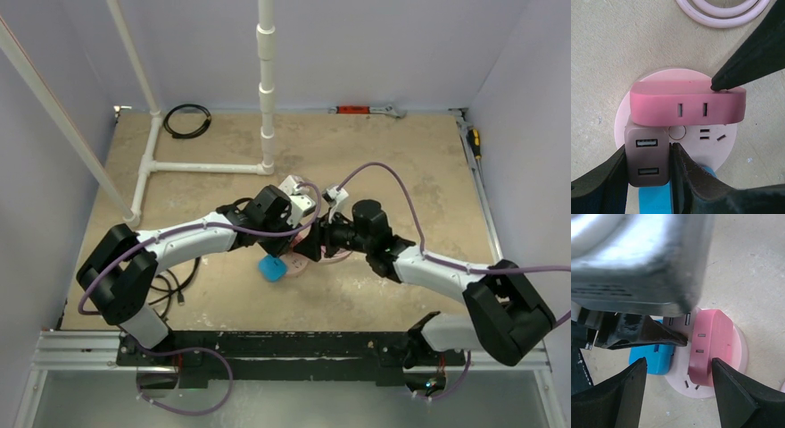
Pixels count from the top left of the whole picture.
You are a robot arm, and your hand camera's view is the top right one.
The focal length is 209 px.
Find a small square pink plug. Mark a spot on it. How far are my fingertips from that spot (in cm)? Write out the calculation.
Where the fingertips would meet: pixel (653, 145), depth ~ 14.8 cm
Small square pink plug: pixel (647, 159), depth ~ 12.1 cm
Forward = object depth - fingertip depth = 12.1 - 14.8 = -2.7 cm
Right of the fingertips ~ -0.2 cm
Down from the fingertips ~ 0.3 cm
Straight-line distance = sqrt(forward**2 + right**2 + down**2) = sqrt((-2.7)**2 + (-0.2)**2 + 0.3**2) = 2.7 cm
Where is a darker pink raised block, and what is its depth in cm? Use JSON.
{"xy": [687, 105], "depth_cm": 10.3}
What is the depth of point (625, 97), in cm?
17.0
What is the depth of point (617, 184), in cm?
9.5
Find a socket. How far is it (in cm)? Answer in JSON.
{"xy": [719, 146], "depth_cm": 17.2}
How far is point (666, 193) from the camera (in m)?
0.161
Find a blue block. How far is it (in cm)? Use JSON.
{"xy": [654, 207], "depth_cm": 16.1}
